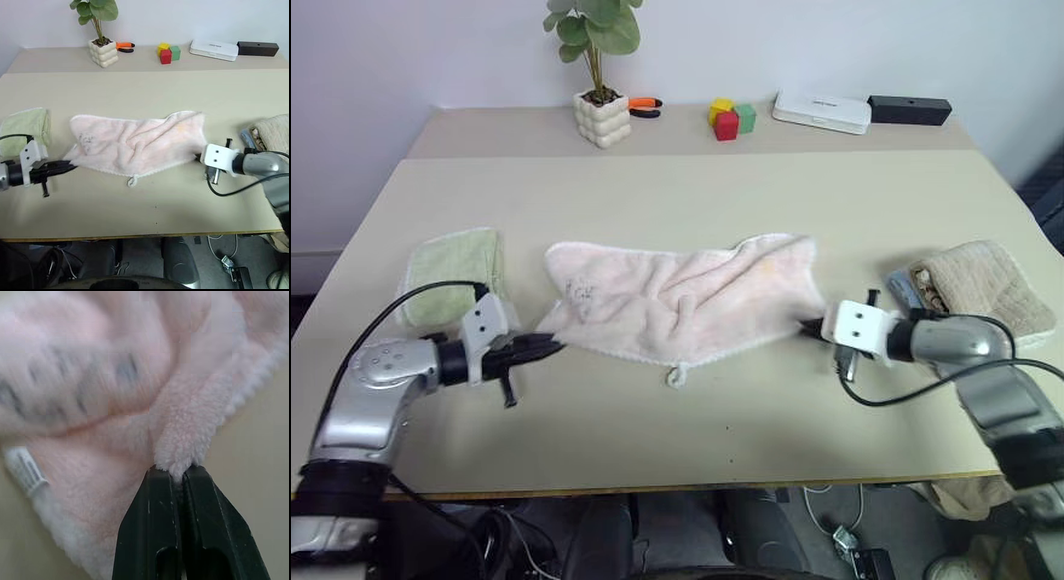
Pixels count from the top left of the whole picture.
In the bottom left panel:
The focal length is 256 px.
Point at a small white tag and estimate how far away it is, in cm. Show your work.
Pixel: (24, 468)
Edges: (12, 476), (34, 462)
Span in the image = √((34 − 12)² + (476 − 462)²) = 26 px
Real span ≈ 1.2 cm
Distance from the camera = focal length × real span / span in the image = 256 × 1.2 / 26 = 11.8 cm
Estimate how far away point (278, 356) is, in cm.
13.2
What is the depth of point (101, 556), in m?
0.088
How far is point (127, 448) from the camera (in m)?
0.104
